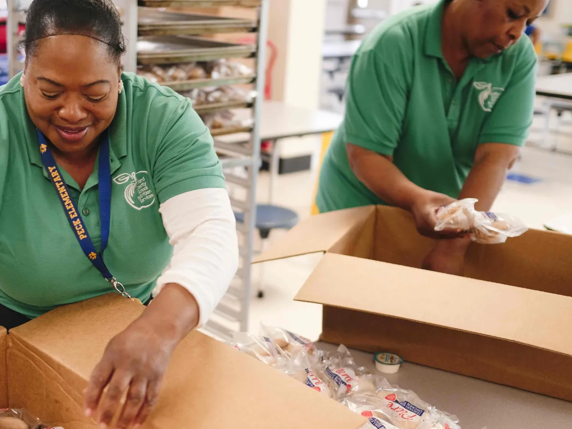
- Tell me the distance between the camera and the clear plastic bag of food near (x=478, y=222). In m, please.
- 2.3 m
